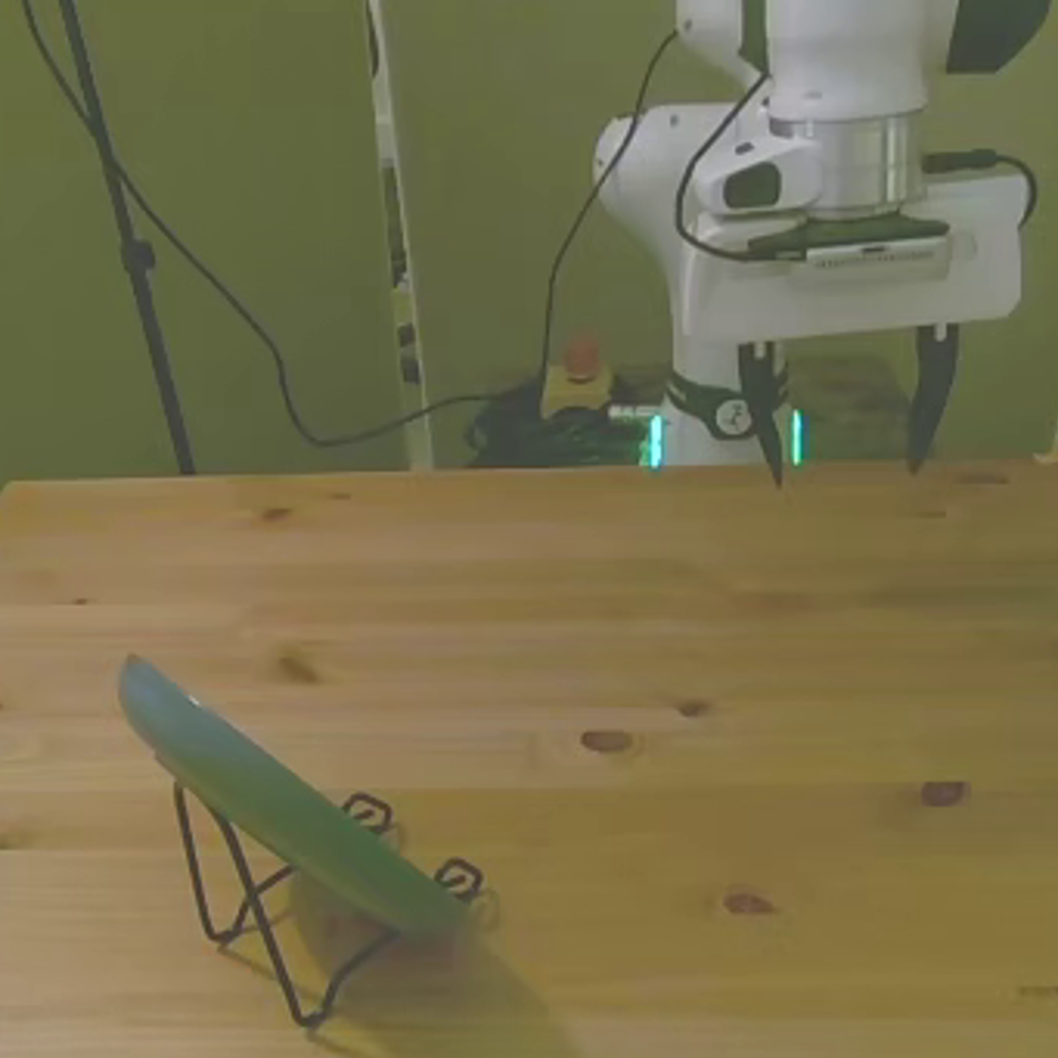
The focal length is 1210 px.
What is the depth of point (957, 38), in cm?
69.1
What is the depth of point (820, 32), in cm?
61.6
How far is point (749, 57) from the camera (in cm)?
69.1
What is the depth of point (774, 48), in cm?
64.7
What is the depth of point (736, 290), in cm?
69.9
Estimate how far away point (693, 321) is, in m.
0.706
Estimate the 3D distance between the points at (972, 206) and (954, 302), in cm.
5.5
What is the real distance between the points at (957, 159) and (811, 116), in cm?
9.8
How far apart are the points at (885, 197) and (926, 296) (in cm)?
7.4
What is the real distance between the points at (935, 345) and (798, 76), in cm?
18.1
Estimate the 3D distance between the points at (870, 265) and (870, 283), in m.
0.011
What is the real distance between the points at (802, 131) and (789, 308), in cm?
10.1
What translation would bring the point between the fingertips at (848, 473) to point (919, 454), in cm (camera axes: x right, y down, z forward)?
4.0, -1.0, -1.8
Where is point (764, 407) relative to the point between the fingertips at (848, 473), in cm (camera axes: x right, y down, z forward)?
-5.9, -3.8, -3.1
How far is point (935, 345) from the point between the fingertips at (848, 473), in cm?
9.7
